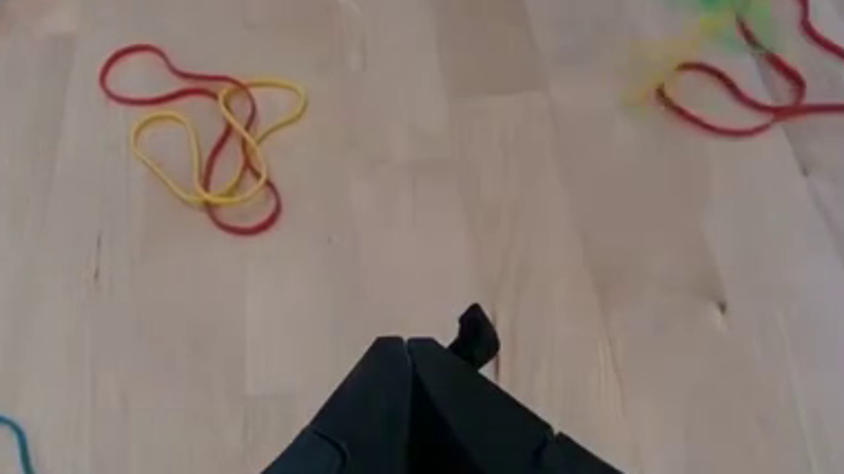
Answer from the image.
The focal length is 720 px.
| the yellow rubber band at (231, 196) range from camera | 321 mm |
